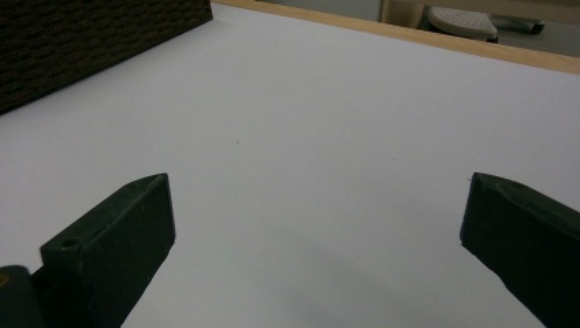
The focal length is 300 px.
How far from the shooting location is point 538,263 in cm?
7.1

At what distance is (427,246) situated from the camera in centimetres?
19.0

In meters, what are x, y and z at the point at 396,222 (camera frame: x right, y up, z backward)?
(0.074, -0.040, -0.206)

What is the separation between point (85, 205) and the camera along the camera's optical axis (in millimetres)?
240

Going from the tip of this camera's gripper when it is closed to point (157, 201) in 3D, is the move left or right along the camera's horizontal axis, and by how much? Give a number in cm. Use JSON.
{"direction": "left", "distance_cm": 4.5}

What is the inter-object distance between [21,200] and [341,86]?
1.052 feet

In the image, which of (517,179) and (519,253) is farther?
(517,179)

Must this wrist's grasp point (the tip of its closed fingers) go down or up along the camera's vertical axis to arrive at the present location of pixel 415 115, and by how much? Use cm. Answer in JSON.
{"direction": "up", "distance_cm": 5.3}

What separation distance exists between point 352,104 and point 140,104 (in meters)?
0.241

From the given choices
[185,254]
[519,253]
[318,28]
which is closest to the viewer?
[519,253]

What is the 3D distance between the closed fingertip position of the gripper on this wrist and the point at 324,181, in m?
0.127

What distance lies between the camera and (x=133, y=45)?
1.413 ft

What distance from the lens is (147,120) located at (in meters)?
0.319

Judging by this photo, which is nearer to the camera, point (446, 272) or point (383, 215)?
point (446, 272)

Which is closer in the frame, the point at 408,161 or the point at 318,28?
the point at 408,161

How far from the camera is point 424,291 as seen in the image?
171 millimetres

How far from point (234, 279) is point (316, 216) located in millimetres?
70

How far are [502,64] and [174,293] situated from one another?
40.3 centimetres

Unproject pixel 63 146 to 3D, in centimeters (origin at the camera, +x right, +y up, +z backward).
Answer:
(-22.8, 1.7, -29.8)

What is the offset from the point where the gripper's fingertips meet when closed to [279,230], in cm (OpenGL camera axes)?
(-1.6, -4.0, -9.7)

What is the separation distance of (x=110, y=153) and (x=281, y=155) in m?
0.166

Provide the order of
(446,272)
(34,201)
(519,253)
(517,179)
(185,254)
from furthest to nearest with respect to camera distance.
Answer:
(34,201) > (517,179) > (185,254) > (446,272) > (519,253)

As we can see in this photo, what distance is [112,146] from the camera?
29.2 cm

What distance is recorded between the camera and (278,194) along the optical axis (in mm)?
232

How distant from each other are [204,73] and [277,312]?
1.027 ft

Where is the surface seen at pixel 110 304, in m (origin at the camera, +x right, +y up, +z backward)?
(-0.039, -0.031, -0.065)

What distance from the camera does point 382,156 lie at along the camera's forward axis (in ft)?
0.825
